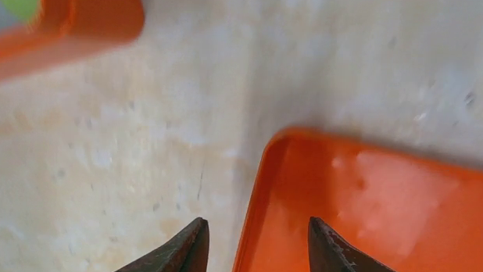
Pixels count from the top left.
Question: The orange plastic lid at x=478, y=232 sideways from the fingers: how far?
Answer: Right by 11 centimetres

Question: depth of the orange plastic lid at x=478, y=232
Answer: Approx. 17 centimetres

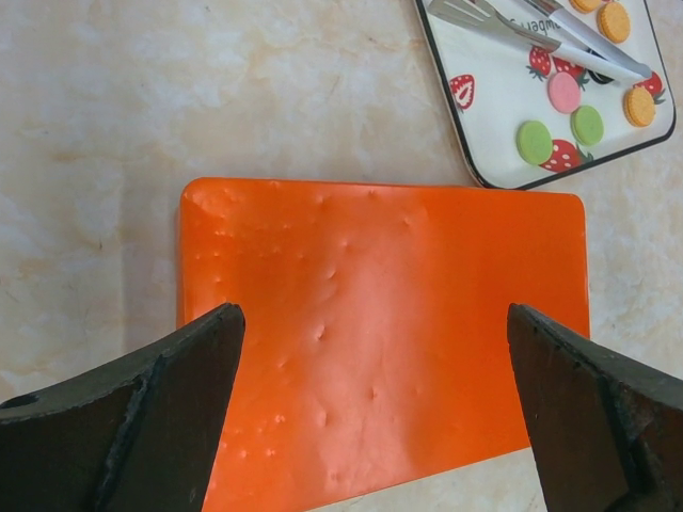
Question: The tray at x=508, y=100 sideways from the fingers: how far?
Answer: Right by 14 centimetres

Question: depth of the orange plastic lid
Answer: Approx. 30 centimetres

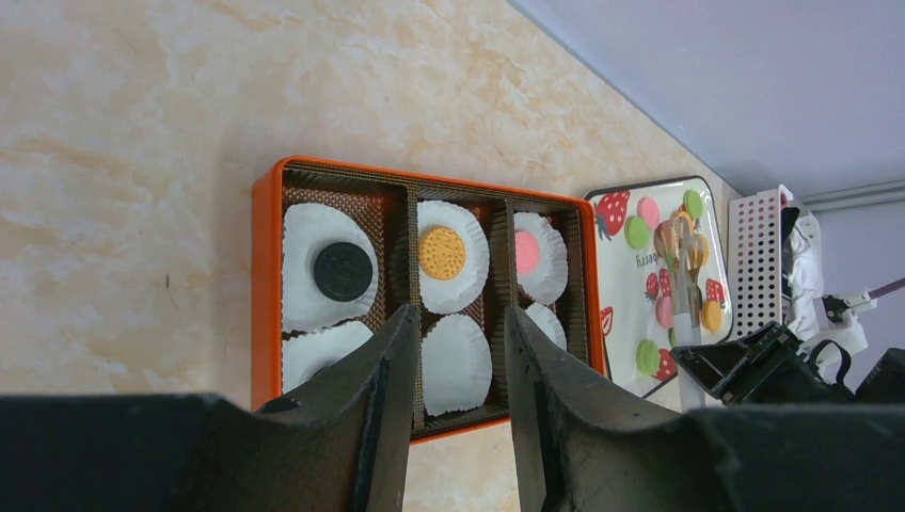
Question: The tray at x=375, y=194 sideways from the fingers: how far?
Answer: Left by 7 centimetres

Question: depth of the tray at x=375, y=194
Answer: Approx. 37 centimetres

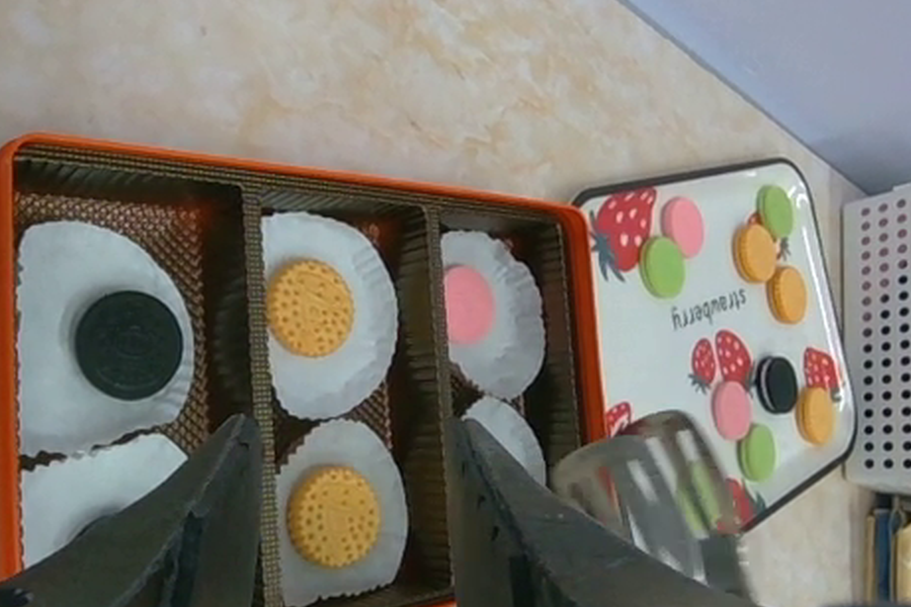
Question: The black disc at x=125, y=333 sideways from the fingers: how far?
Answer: Left by 10 centimetres

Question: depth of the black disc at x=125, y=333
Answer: Approx. 36 centimetres

